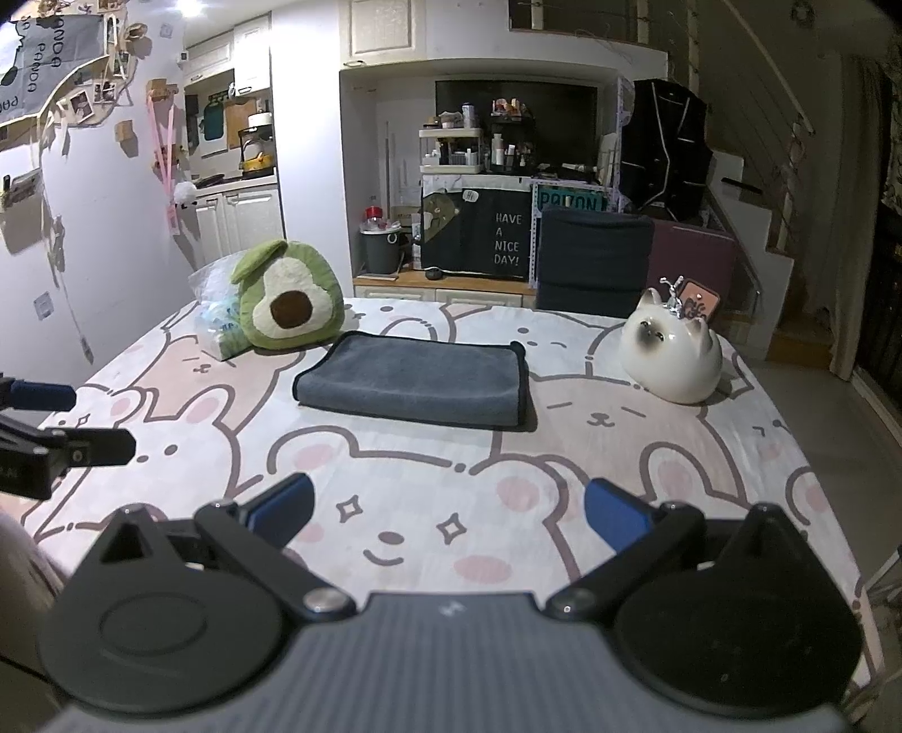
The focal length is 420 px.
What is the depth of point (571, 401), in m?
0.53
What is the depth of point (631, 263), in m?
1.25
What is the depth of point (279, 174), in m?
2.08
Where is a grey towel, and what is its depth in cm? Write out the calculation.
Pixel: (371, 375)
Opposite edges: (305, 372), (528, 386)
Span in pixels = √((528 − 305)² + (386 − 372)²) = 223 px
Physical span ≈ 29.9 cm
Distance from the camera = focal length × physical span ÷ span in pixels = 420 × 29.9 ÷ 223 = 56.3 cm
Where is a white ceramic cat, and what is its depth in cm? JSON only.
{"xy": [671, 354], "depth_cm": 50.1}
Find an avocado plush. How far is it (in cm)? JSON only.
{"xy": [289, 291], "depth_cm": 62.4}
